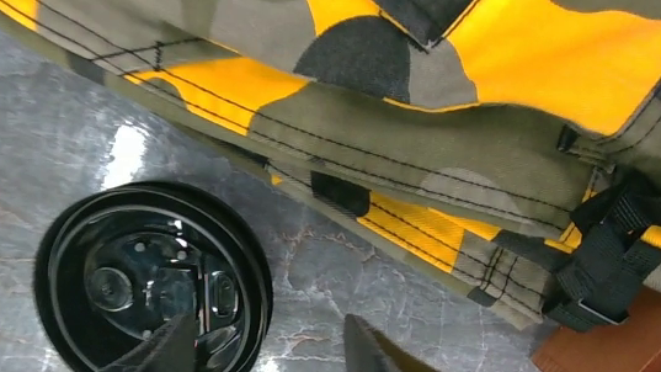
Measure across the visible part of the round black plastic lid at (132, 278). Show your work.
Physical size ≈ 9.1 cm
Edges: (37, 251), (270, 319)
Size in the image = √((270 − 37)² + (319 − 251)²) = 243 px
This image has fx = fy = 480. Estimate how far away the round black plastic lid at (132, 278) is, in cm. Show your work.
Depth = focal length × physical size / size in the image = 480 × 9.1 / 243 = 18.0 cm
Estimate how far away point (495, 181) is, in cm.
16.0
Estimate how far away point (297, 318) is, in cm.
21.5
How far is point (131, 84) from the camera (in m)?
0.162
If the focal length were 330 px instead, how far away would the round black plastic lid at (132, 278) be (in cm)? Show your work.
Depth = focal length × physical size / size in the image = 330 × 9.1 / 243 = 12.4 cm
